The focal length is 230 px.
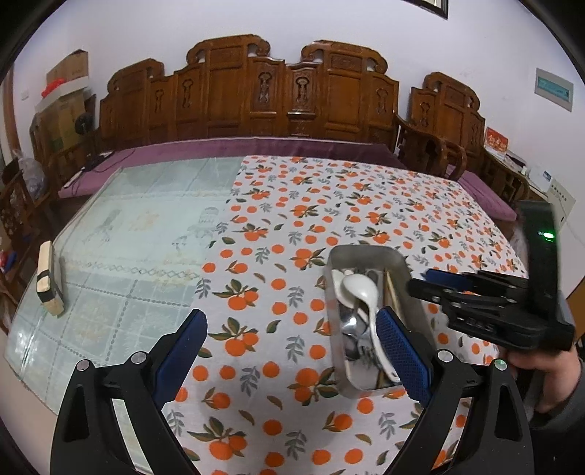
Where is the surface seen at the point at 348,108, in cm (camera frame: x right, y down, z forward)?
(32.9, -82.4, 110.5)

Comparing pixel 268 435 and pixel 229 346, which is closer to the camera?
pixel 268 435

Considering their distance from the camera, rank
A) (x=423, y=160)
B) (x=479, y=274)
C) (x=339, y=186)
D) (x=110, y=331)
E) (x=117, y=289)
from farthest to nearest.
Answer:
(x=423, y=160)
(x=339, y=186)
(x=117, y=289)
(x=110, y=331)
(x=479, y=274)

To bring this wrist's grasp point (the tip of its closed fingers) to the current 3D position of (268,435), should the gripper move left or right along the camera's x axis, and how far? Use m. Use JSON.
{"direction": "left", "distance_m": 0.025}

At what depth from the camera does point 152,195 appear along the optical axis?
0.509 metres

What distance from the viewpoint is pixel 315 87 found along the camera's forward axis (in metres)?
1.048

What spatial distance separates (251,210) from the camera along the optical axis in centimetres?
46.4

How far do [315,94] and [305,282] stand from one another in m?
1.195

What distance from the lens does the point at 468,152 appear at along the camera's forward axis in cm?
115.6

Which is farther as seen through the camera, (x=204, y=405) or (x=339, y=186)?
(x=339, y=186)

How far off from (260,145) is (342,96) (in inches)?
22.92

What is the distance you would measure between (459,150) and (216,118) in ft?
4.282

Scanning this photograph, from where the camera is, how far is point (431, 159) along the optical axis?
81.0cm

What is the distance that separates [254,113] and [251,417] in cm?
135.7

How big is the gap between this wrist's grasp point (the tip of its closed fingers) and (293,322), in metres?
0.173

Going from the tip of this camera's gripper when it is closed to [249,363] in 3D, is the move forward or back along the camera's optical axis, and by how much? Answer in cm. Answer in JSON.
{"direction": "forward", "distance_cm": 11.6}

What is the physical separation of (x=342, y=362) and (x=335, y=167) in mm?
579

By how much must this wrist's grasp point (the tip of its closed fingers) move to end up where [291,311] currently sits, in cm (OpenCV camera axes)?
(0.0, 5.2, 17.4)

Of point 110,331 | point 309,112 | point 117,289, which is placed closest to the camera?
point 110,331

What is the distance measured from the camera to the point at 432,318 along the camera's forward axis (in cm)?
29.7

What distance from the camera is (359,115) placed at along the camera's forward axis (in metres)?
1.123

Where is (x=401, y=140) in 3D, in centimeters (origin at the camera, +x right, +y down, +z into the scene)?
(62.9, -62.6, 107.8)

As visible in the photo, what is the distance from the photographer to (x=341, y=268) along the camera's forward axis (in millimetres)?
354

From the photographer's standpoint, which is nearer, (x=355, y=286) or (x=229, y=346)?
(x=229, y=346)

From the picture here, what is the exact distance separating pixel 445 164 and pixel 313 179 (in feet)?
2.034

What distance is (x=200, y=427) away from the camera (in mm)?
179

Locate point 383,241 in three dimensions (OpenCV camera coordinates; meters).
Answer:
(0.179, -0.014, 0.417)
